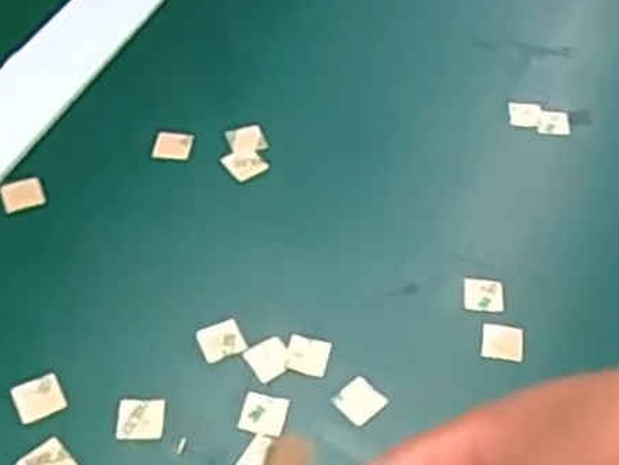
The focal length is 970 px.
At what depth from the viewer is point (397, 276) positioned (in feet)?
1.288

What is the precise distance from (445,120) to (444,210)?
0.059m

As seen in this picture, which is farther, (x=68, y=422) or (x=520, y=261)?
(x=520, y=261)

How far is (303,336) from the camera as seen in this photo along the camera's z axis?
14.68 inches

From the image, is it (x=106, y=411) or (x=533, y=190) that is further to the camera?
(x=533, y=190)

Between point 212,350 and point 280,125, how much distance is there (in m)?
0.123

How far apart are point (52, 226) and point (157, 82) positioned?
0.092m

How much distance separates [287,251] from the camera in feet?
1.321

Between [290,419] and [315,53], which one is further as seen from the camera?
[315,53]

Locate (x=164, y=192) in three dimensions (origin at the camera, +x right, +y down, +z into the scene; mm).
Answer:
(-61, -17, 421)

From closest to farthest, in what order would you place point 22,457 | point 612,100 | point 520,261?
1. point 22,457
2. point 520,261
3. point 612,100

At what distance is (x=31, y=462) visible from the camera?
0.337 m

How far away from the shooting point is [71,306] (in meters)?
0.376

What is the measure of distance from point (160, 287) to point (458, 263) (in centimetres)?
12.0

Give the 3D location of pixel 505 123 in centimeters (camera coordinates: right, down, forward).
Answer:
(9.3, -5.2, 45.5)

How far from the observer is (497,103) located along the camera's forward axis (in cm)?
46.3

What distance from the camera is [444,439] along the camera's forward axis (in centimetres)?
27.7

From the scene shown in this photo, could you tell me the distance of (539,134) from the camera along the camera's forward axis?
0.450 metres

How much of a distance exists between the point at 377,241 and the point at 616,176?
124mm

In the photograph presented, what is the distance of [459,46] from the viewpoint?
0.494 meters

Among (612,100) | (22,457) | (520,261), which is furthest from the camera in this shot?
(612,100)

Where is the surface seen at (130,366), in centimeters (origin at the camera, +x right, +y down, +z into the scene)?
(-6.5, 4.9, 36.2)

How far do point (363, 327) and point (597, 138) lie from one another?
161mm
